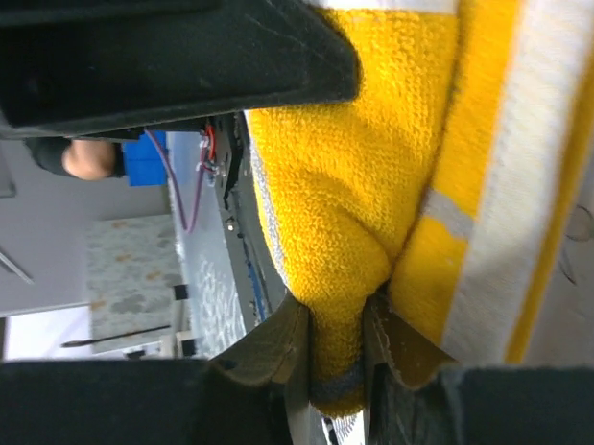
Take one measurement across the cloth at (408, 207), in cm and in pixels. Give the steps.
Actual size: about 7.9 cm
Endpoints: (260, 207), (570, 207)
Size in pixels = 570 - 260 = 310 px
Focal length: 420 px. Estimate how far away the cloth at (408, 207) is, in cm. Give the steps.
Distance = focal length * actual size / size in pixels = 420 * 7.9 / 310 = 10.7 cm
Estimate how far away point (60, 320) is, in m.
2.040
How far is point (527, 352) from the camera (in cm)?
10.8
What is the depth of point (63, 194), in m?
2.260
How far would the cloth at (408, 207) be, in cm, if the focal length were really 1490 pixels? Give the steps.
Distance = focal length * actual size / size in pixels = 1490 * 7.9 / 310 = 38.0 cm
